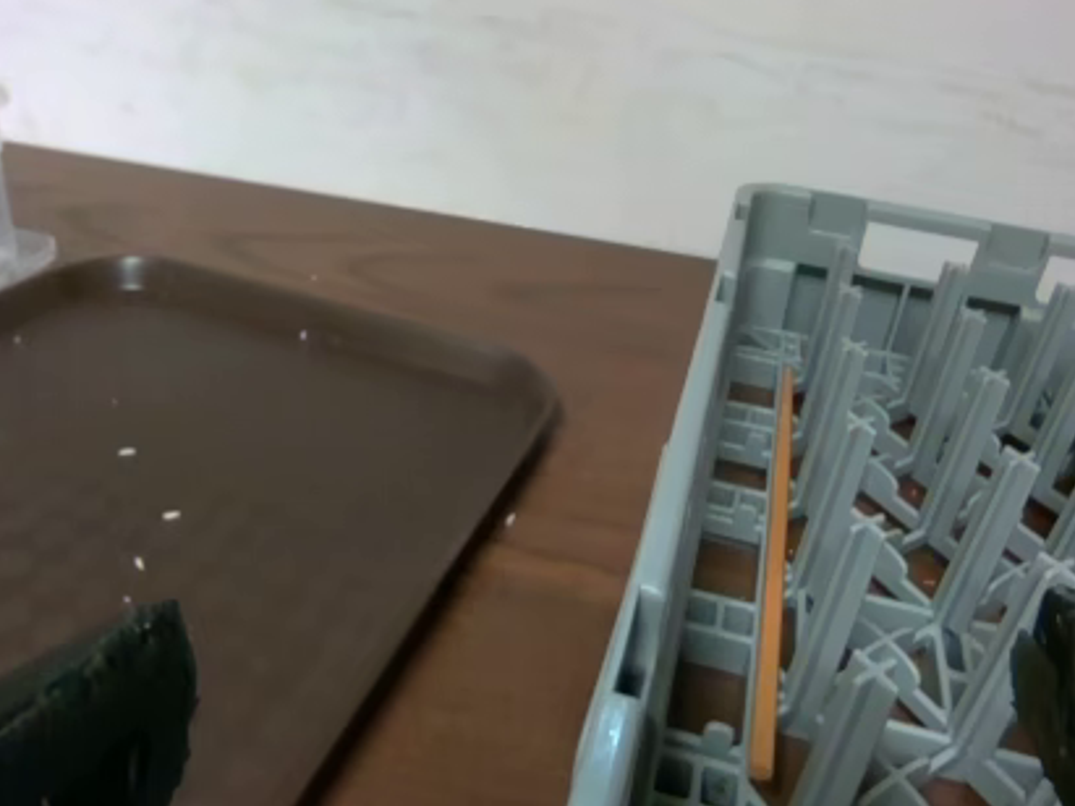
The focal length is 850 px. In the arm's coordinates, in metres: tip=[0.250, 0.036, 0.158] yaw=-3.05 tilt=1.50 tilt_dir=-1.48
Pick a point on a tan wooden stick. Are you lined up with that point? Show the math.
Tan wooden stick: pixel (772, 574)
Where the gripper would land if lowered straight down: below the image
Error right in the image ≈ 0.077 m
Error up in the image ≈ 0.173 m
Image right, in the arm's axes = (cos(yaw), sin(yaw)) = (cos(-3.05), sin(-3.05)) = (-0.996, -0.091)
Image up, in the arm's axes = (-sin(yaw), cos(yaw)) = (0.091, -0.996)
Move = error right × image right + error up × image up = 0.077 × (-0.996, -0.091) + 0.173 × (0.091, -0.996) = (-0.061, -0.179) m
New position = tip + move = (0.250, 0.036) + (-0.061, -0.179) = (0.189, -0.143) m
Length of the move = √((-0.061)² + (-0.179)²) = 0.189 m
Lined up (within 0.02 m)? 0.189 ≥ 0.02, so no
